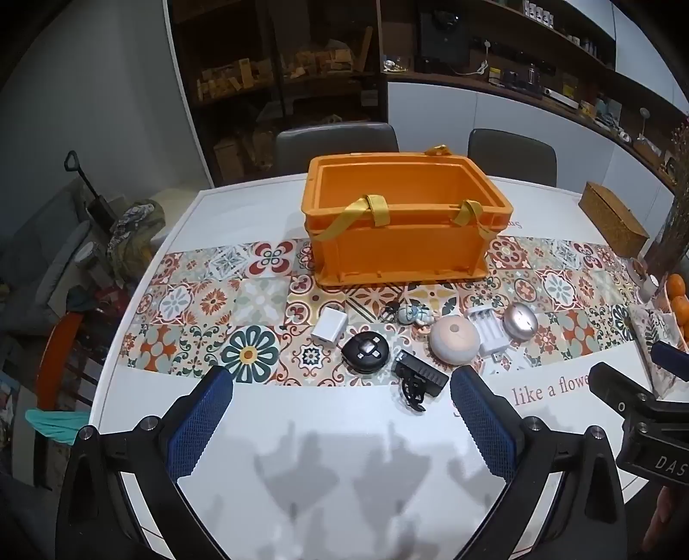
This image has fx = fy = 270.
> Where in the image can you see a white charger cube?
(330, 324)
> Where in the image do you see the empty orange crate, and how far from the camera (in centimeters)?
(401, 241), 35.8 cm
> Give a pixel on a silver egg-shaped case, and its distance along the optical axis in centimeters.
(520, 321), 32.6 cm
> At which pixel can you see the beige dome, and how far away, in centimeters?
(454, 338), 31.6 cm
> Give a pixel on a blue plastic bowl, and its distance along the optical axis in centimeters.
I can't see the blue plastic bowl here.
